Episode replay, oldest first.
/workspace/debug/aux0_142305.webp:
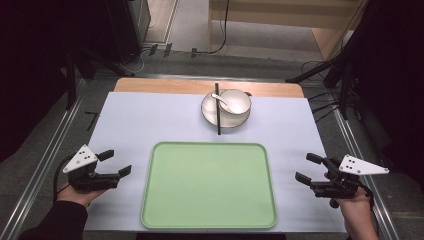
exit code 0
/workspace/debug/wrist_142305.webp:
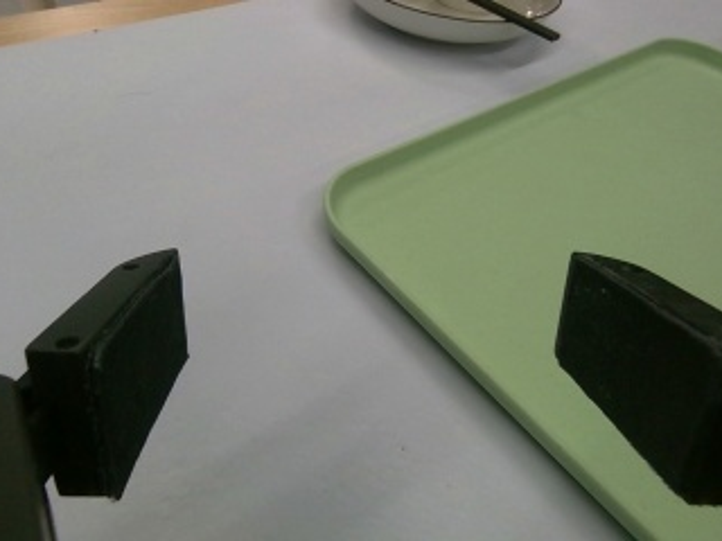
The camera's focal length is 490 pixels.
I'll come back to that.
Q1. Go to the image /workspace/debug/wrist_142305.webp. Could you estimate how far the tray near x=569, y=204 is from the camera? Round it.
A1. Roughly 0.27 m

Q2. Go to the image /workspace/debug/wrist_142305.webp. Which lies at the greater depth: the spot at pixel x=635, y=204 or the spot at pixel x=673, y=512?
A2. The spot at pixel x=635, y=204

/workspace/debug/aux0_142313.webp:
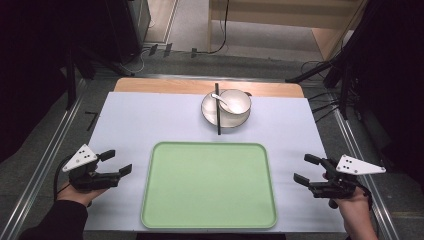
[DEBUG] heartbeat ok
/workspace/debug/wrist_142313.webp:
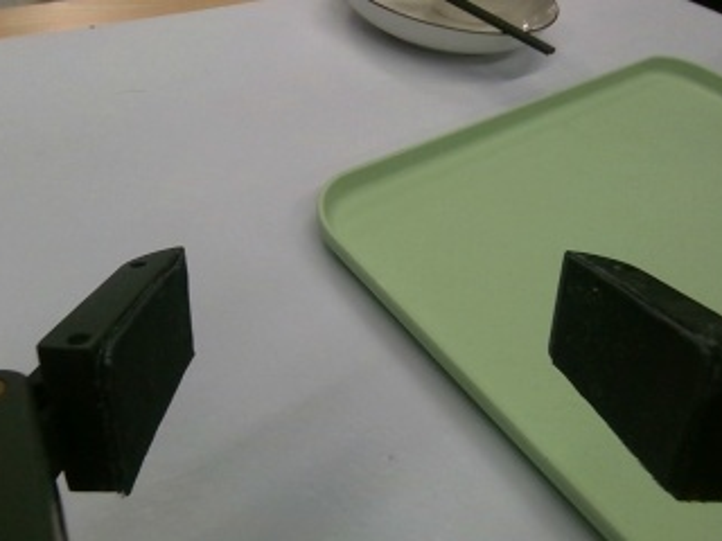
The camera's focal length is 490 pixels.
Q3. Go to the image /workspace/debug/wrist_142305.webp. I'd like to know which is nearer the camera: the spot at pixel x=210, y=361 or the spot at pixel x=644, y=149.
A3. The spot at pixel x=210, y=361

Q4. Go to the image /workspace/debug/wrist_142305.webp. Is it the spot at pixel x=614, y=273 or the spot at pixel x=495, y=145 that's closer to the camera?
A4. The spot at pixel x=614, y=273

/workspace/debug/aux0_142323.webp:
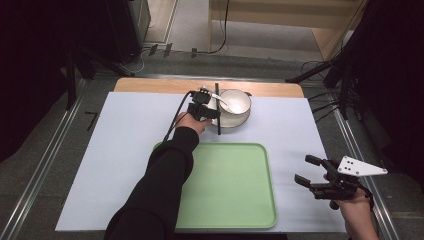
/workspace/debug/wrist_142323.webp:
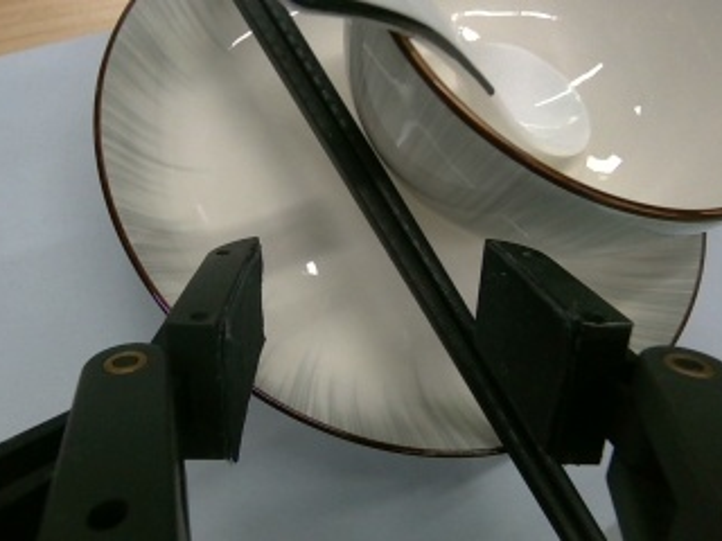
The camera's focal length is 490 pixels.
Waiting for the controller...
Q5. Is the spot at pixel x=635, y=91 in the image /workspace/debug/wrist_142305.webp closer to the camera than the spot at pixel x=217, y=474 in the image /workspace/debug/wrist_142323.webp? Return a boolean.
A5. False

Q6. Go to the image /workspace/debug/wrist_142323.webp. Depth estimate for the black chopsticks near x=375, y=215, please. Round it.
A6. Roughly 0.12 m

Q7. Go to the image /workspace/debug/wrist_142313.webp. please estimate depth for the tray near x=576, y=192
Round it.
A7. Roughly 0.29 m

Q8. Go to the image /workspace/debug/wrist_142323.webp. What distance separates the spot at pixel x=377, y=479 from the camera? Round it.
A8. Roughly 0.14 m

